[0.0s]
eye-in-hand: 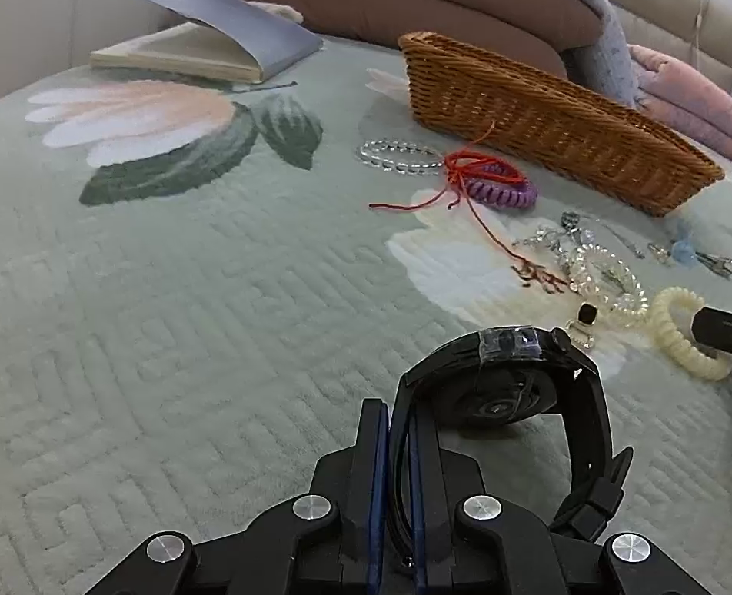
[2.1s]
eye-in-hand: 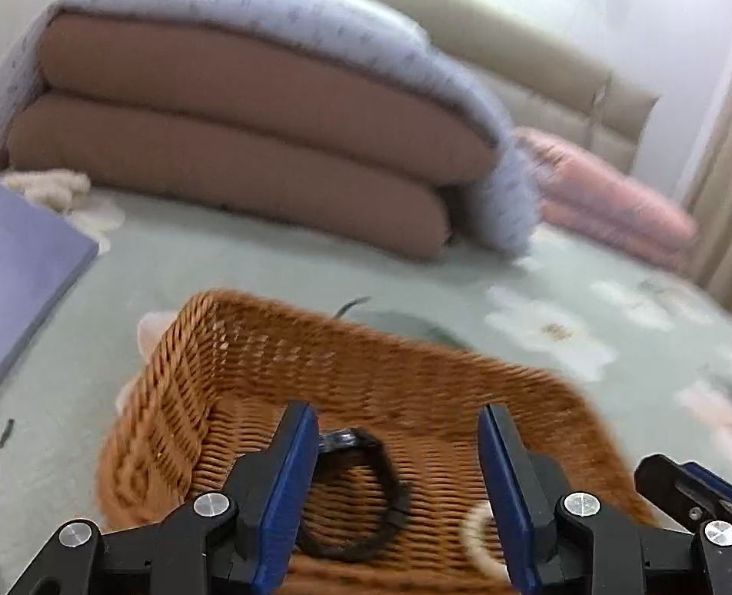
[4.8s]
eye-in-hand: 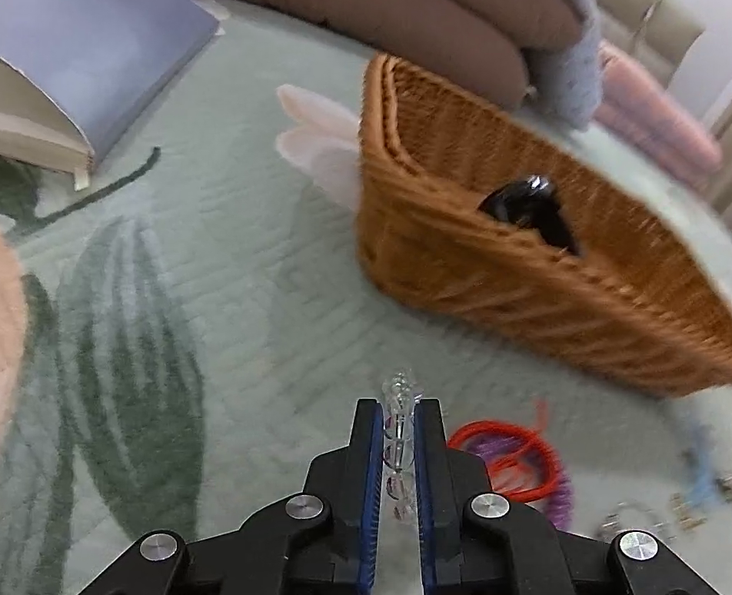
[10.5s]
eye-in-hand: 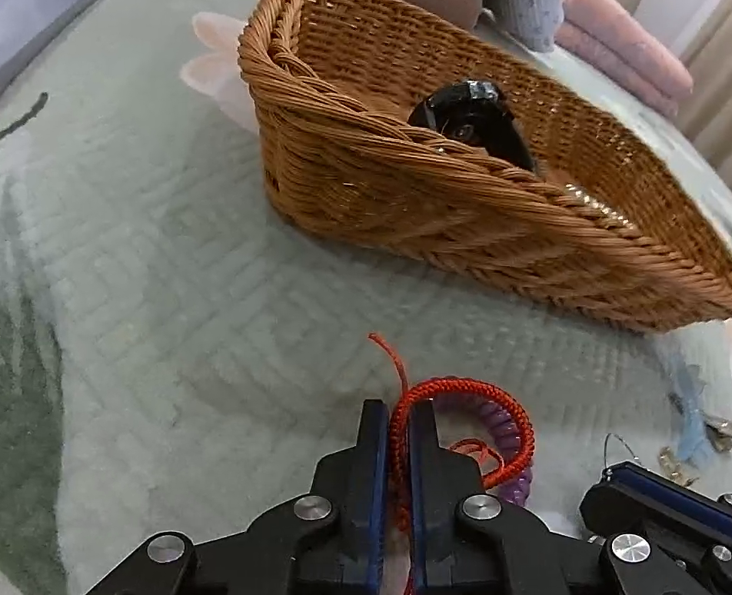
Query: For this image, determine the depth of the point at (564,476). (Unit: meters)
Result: 0.153 meters
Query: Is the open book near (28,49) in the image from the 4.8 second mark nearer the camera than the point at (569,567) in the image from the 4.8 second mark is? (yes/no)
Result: No
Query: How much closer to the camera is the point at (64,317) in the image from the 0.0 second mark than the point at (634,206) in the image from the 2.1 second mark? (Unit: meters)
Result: 1.093 meters
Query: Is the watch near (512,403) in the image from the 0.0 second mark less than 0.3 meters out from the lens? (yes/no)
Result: Yes
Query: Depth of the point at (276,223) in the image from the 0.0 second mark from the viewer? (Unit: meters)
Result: 0.200 meters
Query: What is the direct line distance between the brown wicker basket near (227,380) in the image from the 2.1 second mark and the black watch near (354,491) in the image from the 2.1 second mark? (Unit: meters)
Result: 0.114 meters
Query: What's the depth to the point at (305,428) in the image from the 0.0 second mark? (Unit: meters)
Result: 0.125 meters
